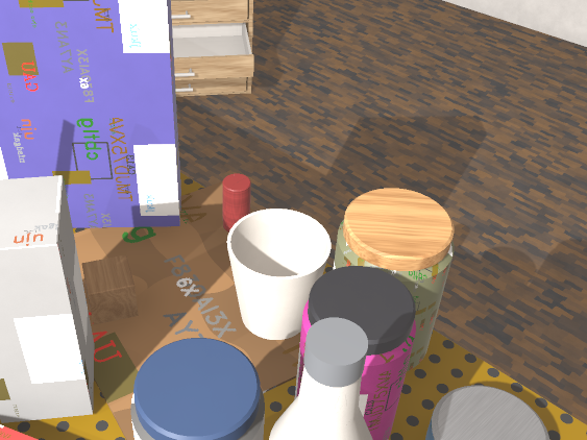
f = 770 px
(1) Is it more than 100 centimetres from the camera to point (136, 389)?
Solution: No.
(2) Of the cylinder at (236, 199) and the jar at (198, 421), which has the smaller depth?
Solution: The jar.
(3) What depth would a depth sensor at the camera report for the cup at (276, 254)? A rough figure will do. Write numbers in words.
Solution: Sixty-eight centimetres.
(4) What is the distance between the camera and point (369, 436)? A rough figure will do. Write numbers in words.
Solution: Forty-three centimetres.
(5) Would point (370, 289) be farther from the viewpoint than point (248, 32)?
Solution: No.
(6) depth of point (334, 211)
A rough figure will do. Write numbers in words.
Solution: Two hundred twenty-three centimetres.
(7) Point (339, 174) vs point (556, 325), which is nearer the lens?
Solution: Point (556, 325).
